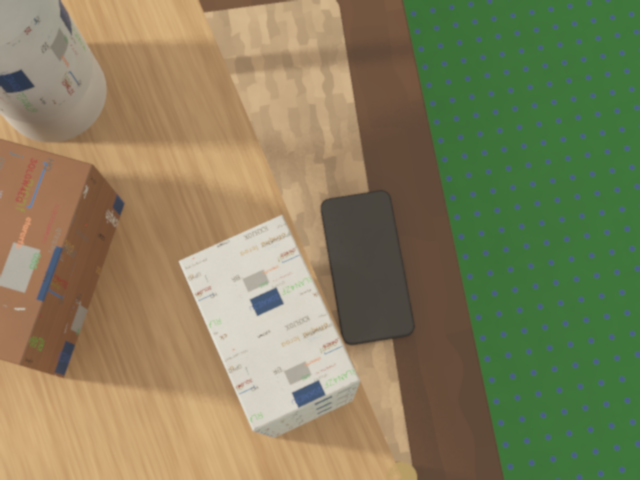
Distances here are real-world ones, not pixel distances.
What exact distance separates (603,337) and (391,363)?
82.0cm

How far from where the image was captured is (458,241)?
1.680 meters

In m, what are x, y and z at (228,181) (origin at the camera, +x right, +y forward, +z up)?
(-0.064, 0.649, 0.041)

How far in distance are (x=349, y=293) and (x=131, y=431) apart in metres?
0.380

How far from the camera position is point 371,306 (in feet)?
3.105

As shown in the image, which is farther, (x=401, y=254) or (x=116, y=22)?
(x=401, y=254)

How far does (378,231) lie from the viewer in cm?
96.5

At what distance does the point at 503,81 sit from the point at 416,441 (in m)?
0.999

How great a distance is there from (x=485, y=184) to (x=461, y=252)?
13.8cm

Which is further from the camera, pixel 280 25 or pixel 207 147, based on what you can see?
pixel 280 25

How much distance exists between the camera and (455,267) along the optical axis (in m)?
0.965

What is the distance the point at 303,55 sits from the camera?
3.346ft

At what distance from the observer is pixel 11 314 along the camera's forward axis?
0.538 meters

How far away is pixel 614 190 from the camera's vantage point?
5.574 feet

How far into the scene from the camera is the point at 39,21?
20.58 inches

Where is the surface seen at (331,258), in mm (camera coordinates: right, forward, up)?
(12, 959, -19)

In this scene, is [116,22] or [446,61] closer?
[116,22]

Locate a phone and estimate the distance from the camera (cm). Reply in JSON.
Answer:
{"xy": [367, 268], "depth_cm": 95.6}
